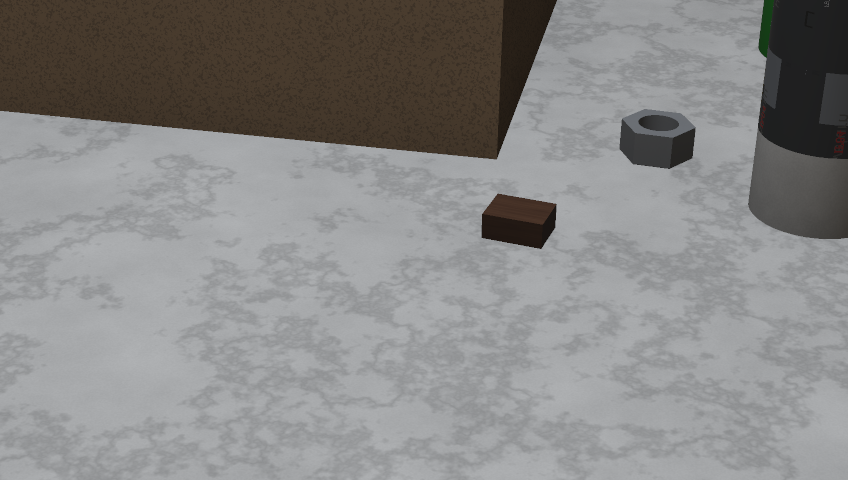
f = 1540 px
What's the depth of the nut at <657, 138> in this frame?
approximately 75.4 cm
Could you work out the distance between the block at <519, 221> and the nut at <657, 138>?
approximately 11.1 cm
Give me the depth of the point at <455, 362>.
approximately 59.8 cm
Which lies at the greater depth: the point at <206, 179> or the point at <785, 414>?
the point at <206, 179>
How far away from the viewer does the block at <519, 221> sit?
approximately 68.1 cm
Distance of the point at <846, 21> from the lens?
approximately 64.9 cm
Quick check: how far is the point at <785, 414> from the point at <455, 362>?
approximately 12.6 cm
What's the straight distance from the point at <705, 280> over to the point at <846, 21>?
approximately 12.4 cm
